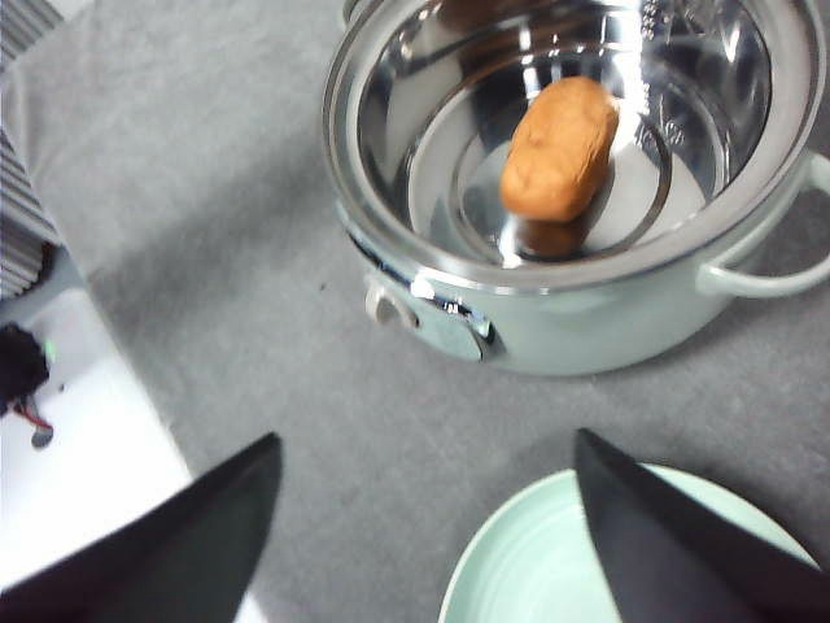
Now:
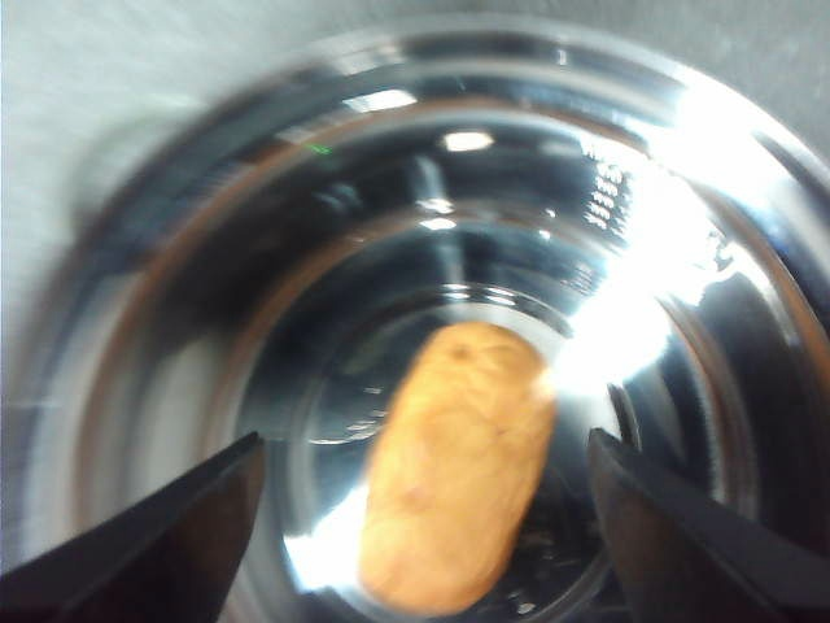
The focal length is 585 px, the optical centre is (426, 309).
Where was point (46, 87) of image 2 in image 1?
[274, 22]
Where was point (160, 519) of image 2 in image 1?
on the gripper
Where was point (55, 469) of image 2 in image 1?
[351, 125]
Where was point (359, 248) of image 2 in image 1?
[496, 67]
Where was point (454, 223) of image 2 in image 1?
[557, 46]
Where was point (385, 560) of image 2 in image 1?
[521, 174]
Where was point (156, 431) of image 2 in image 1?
[384, 145]
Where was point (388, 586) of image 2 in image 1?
[522, 189]
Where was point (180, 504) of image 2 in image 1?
on the gripper
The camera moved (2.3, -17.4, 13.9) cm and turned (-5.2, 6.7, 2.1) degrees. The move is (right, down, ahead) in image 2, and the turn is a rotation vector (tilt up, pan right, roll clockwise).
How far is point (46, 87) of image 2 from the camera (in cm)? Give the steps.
Match in image 1: (274, 22)
Lens distortion: small
Corrected for the turn = (274, 22) rotated by (5.2, -6.7, -2.1) degrees = (175, -53)
Parallax in y = -53 - 87 = -140 px
Pixels from centre = -53 - 309 = -362 px
Depth = (focal length · move down - pixels from centre · move ahead) / parallax = (585 · (-17.4) - (-362) · 13.9) / (-140) = (-10179 - (-5031.8)) / (-140) = -5147.2 / (-140) = 36.8 cm
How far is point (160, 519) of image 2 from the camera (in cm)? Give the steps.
Match in image 1: it moves with the camera, so can't triangulate
Depth by eye ≈ 8.7 cm
